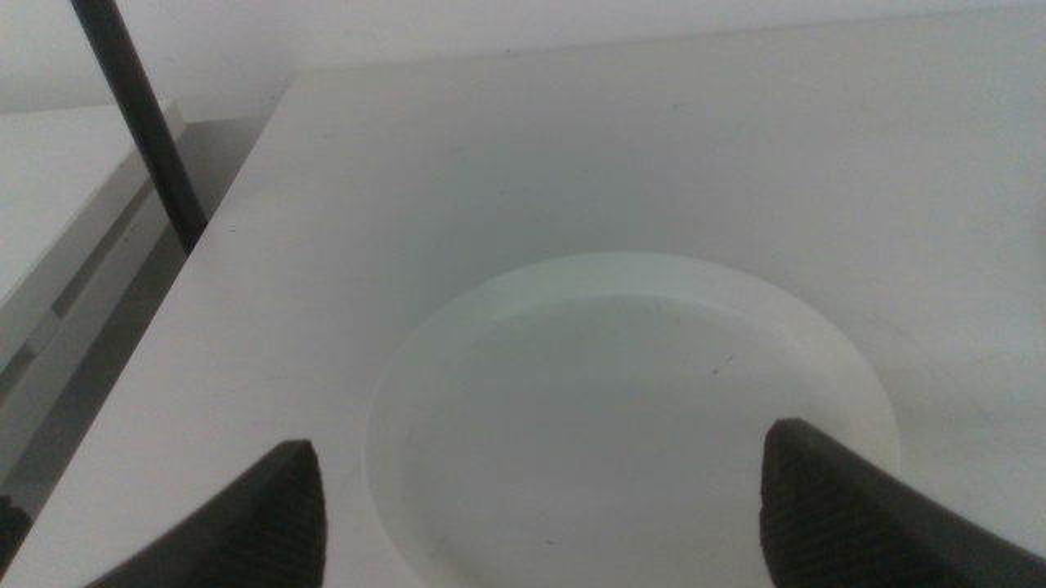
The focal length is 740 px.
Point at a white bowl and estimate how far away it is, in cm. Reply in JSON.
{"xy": [636, 407], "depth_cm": 28.7}
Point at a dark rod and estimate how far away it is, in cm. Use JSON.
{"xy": [141, 121], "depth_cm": 39.0}
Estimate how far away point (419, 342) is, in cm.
31.3
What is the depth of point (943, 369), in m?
0.289
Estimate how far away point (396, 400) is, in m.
0.291
